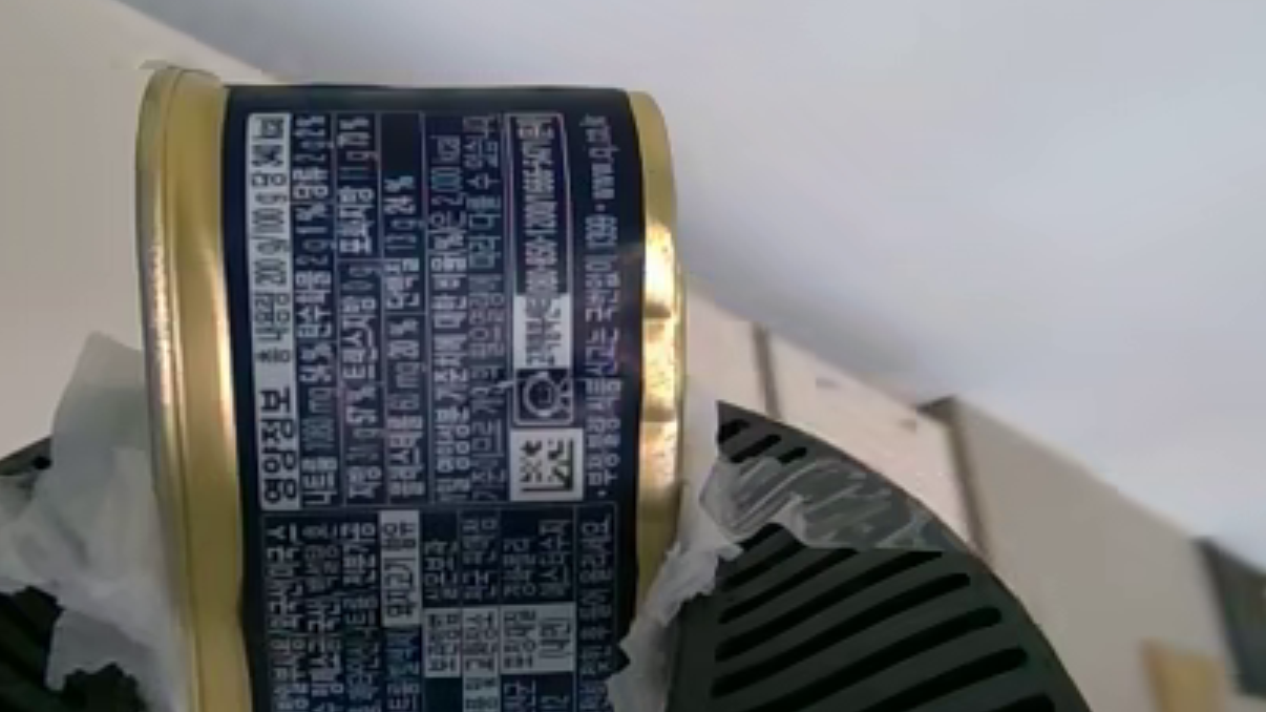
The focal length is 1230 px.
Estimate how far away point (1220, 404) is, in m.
1.073
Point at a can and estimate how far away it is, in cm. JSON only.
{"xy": [436, 521], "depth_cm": 10.9}
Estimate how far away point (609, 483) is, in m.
0.110
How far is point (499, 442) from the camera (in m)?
0.108
